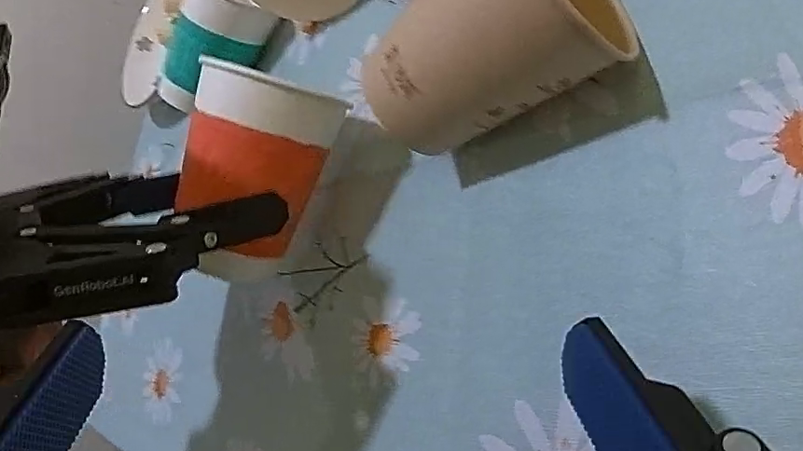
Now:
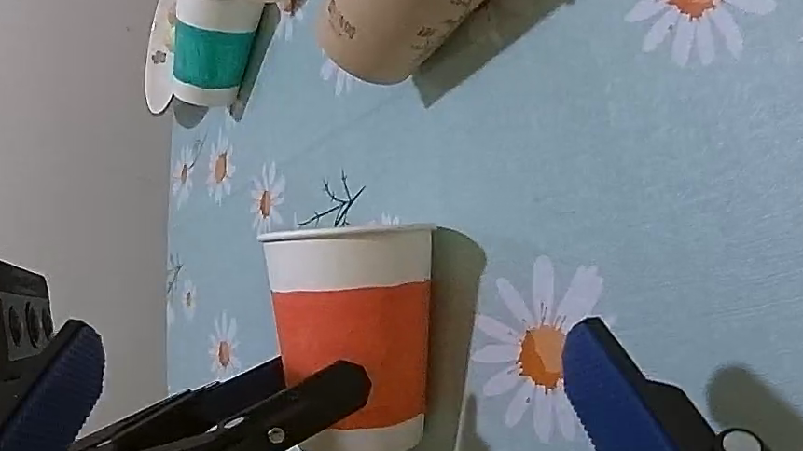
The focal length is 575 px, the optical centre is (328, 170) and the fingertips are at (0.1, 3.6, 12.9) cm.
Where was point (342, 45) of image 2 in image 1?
[393, 101]
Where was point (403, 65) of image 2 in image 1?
[454, 139]
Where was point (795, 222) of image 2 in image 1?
out of view
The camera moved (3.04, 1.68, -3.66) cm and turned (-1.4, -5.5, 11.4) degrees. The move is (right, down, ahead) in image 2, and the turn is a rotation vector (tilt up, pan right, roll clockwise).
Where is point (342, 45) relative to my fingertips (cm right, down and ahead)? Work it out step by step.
In image 1: (393, 101)
Lens distortion: small
With the camera's turn undone = (393, 101) rotated by (1.4, 5.5, -11.4) degrees = (433, 68)
Disparity in x = 433 - 342 = 91 px
Pixels from centre = 433 - 328 = 105 px
Depth = (focal length * move right - pixels from centre * move ahead) / disparity = (575 * 3.04 - 105 * (-3.66)) / 91 = (1748 - (-384.3)) / 91 = 2132.3 / 91 = 23.4 cm
Right of the camera = (x - centre x) * depth / focal length = (342 - 328) * 23.4 / 575 = 0.6 cm
Down from the camera = (y - centre y) * depth / focal length = (45 - 170) * 23.4 / 575 = -5.1 cm
Offset = (right, down, depth) - fingertips = (0.6, -5.1, 23.4) - (0.1, 3.6, 12.9) = (0.5, -8.7, 10.5) cm
Between the fingers? no
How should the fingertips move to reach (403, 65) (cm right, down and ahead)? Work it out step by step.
In image 1: (454, 139)
Lens distortion: small
With the camera's turn undone = (454, 139) rotated by (1.4, 5.5, -11.4) degrees = (503, 93)
Disparity in x = 503 - 403 = 100 px
Pixels from centre = 503 - 328 = 175 px
Depth = (focal length * move right - pixels from centre * move ahead) / disparity = (575 * 3.04 - 175 * (-3.66)) / 100 = (1748 - (-640.5)) / 100 = 2388.5 / 100 = 23.9 cm
Right of the camera = (x - centre x) * depth / focal length = (403 - 328) * 23.9 / 575 = 3.1 cm
Down from the camera = (y - centre y) * depth / focal length = (65 - 170) * 23.9 / 575 = -4.4 cm
Offset = (right, down, depth) - fingertips = (3.1, -4.4, 23.9) - (0.1, 3.6, 12.9) = (3.0, -8.0, 11.0) cm
Between the fingers? no
